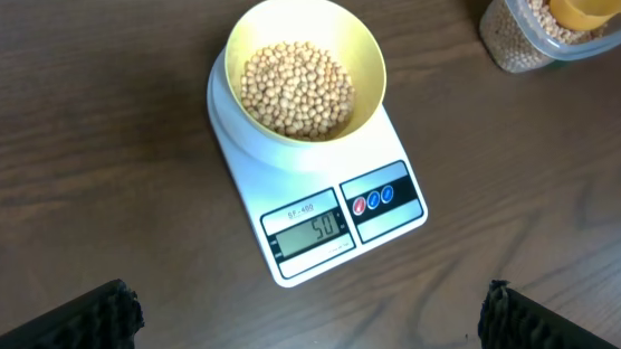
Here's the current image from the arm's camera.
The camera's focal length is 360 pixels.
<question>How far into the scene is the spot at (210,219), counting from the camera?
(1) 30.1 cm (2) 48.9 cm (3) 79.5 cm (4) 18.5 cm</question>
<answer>1</answer>
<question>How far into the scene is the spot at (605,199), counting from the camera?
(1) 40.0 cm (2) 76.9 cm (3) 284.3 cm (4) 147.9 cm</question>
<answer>1</answer>
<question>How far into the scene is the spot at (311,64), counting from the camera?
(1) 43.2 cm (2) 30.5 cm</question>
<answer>2</answer>
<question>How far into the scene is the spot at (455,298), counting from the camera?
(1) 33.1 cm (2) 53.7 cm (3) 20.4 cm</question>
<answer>1</answer>
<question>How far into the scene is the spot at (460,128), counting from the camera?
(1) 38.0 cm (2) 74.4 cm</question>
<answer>1</answer>
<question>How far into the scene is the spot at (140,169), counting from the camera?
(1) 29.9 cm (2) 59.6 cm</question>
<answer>1</answer>
